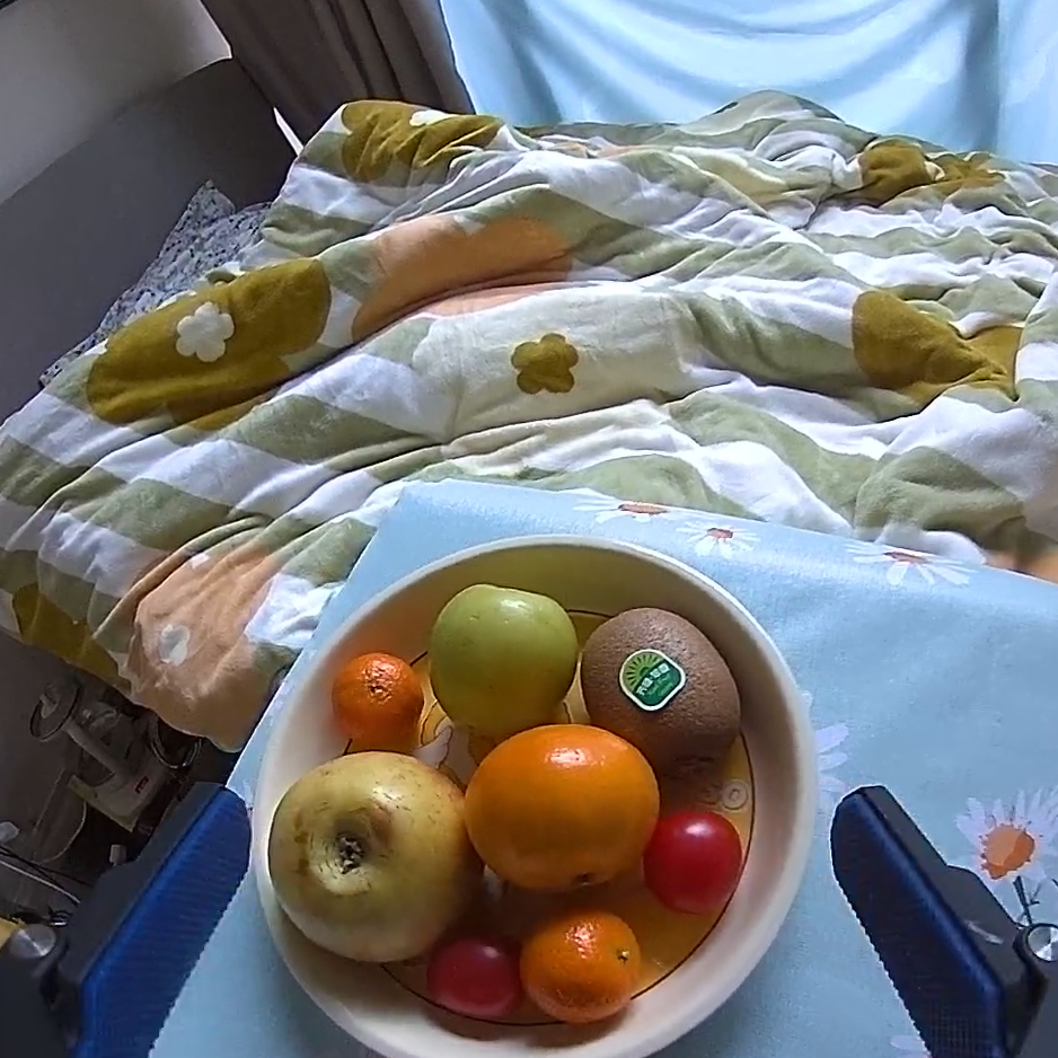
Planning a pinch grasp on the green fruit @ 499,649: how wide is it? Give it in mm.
About 51 mm
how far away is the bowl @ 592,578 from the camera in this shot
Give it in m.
About 0.267 m
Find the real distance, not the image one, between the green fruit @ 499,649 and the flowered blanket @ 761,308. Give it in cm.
About 52.4 cm
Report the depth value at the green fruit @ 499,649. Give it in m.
About 0.232 m
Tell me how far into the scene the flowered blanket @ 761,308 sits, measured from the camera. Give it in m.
About 0.599 m
